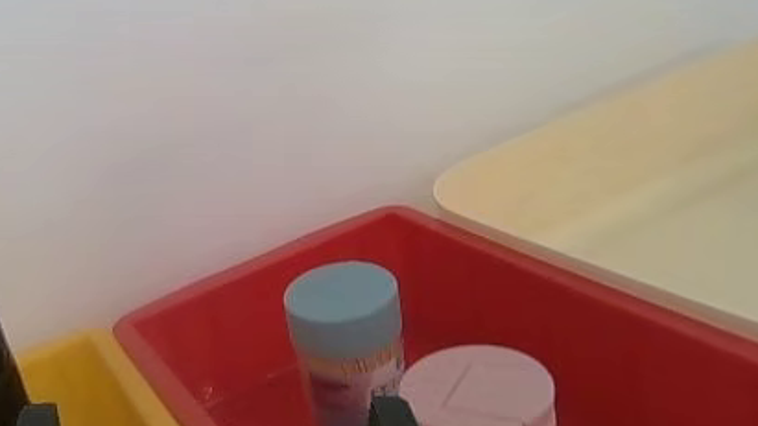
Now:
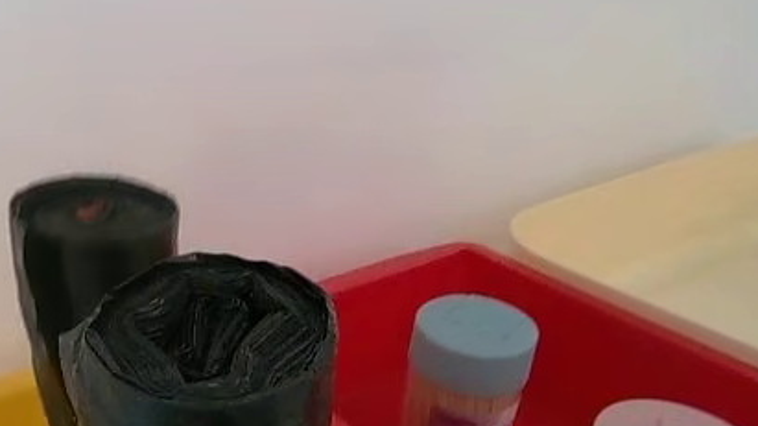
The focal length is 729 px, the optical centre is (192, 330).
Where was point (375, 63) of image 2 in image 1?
[254, 54]
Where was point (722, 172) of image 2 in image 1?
[721, 82]
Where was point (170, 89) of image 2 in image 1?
[42, 121]
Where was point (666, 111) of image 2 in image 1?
[639, 30]
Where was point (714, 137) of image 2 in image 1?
[718, 44]
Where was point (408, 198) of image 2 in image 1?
[331, 173]
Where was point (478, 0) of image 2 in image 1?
out of view
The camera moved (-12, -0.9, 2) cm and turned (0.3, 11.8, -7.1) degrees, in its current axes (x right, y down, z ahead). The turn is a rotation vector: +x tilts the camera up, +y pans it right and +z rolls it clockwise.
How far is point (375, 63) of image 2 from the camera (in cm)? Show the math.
Match in image 1: (254, 54)
Lens distortion: small
Corrected for the turn = (254, 54) rotated by (-0.3, -11.8, 7.1) degrees = (137, 59)
Parallax in x = 137 − 375 = -238 px
Pixels from centre = 137 − 192 = -55 px
Depth = (focal length × move right − pixels from centre × move ahead) ÷ parallax = (729 × (-12) − (-55) × 2) ÷ (-238) = (-8748 − (-110)) ÷ (-238) = -8638 ÷ (-238) = 36.3 cm
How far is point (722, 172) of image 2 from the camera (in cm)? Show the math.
Match in image 1: (721, 82)
Lens distortion: too large to triangulate
Depth by eye ≈ 51.7 cm
